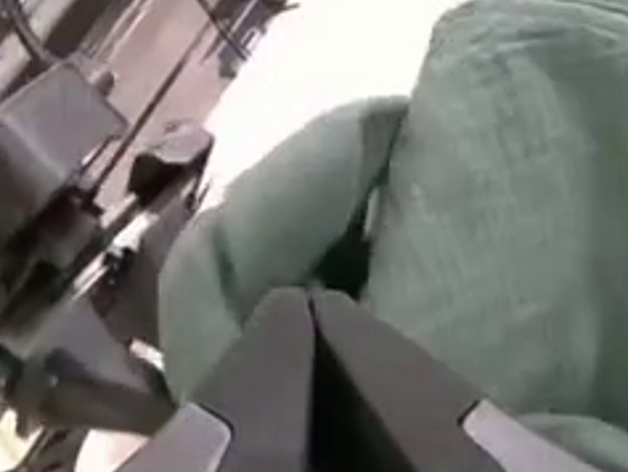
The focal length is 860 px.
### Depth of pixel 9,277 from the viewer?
29.3 centimetres

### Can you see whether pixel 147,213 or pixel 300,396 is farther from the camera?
Pixel 147,213

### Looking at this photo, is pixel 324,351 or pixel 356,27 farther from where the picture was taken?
Pixel 356,27

